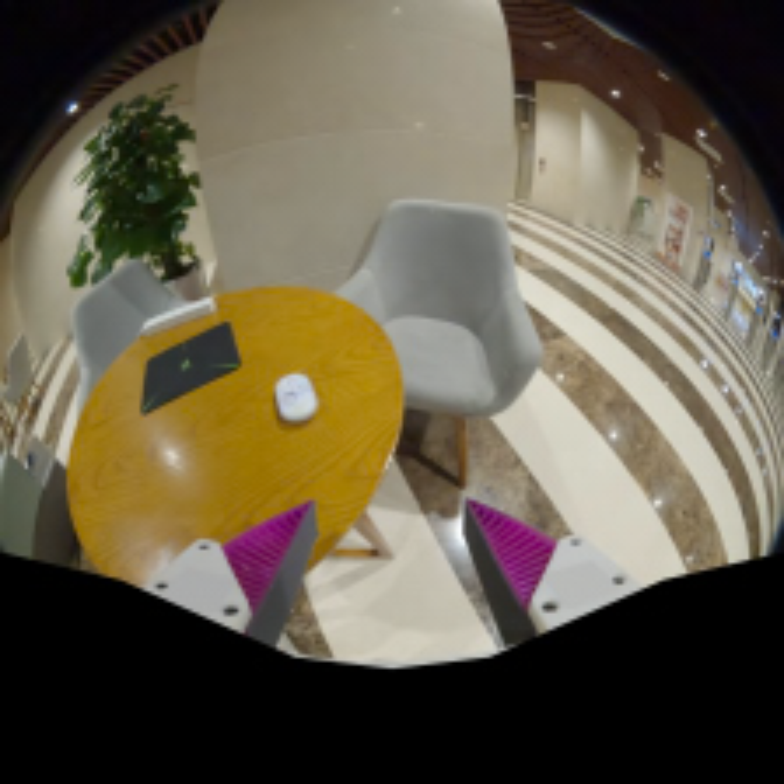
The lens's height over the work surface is 14.1 inches.
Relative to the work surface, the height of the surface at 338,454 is 0.0 inches.
